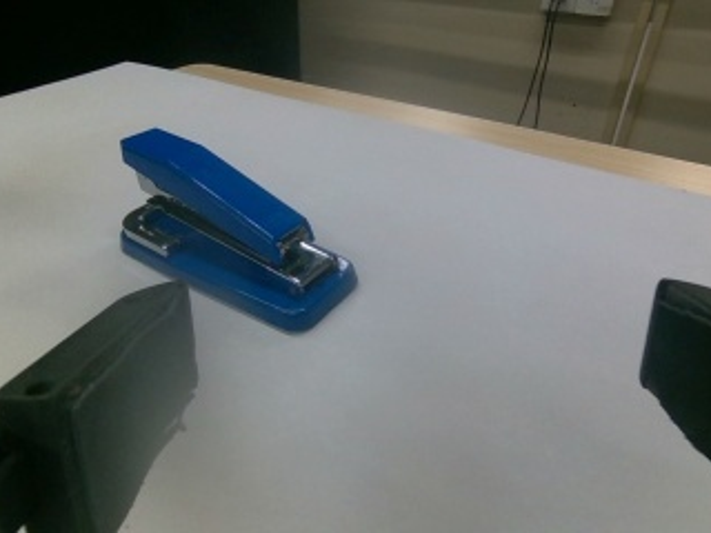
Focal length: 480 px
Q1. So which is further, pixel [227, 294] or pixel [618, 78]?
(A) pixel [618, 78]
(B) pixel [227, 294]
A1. A

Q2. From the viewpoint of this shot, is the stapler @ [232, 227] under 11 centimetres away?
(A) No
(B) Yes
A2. A

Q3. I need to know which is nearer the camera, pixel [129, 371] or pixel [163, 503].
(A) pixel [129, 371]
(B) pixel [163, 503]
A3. A

